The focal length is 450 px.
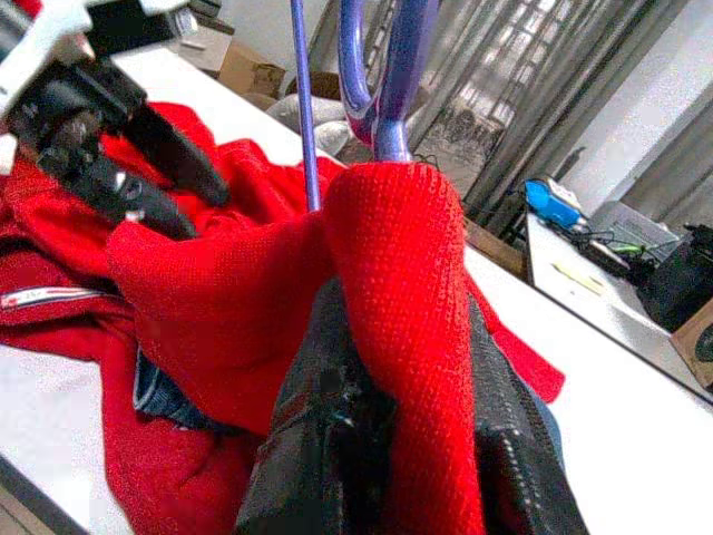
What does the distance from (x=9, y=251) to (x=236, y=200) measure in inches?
5.14

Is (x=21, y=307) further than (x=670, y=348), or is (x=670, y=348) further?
(x=670, y=348)

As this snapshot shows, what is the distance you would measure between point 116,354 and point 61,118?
0.122m

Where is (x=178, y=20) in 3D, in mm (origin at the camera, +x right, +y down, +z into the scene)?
(-92, -127, 231)

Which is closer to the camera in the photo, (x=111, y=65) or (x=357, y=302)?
(x=357, y=302)

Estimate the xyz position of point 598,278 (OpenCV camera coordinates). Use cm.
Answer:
(62.3, 3.5, 114.0)

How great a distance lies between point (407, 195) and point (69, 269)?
9.42 inches

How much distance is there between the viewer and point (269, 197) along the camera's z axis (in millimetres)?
307

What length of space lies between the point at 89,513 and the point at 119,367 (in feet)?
0.229

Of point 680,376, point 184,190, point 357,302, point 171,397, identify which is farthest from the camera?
point 680,376

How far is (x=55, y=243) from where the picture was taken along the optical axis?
0.230 meters

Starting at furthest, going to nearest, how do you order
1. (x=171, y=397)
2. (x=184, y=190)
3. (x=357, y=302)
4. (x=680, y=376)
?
(x=680, y=376) → (x=184, y=190) → (x=171, y=397) → (x=357, y=302)

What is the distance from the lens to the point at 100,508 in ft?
0.634

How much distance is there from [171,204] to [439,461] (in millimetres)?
224

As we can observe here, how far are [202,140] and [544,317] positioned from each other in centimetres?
57.2

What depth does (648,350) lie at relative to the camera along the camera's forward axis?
824mm

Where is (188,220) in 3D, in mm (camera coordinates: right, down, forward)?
(-94, -25, 251)

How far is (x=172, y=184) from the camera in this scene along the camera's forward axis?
0.284 meters

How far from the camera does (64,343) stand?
0.772 ft

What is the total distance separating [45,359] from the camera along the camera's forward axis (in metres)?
0.237

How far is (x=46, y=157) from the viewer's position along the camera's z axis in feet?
0.693

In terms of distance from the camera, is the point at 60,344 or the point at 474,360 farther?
the point at 60,344

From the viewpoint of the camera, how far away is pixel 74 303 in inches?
8.97
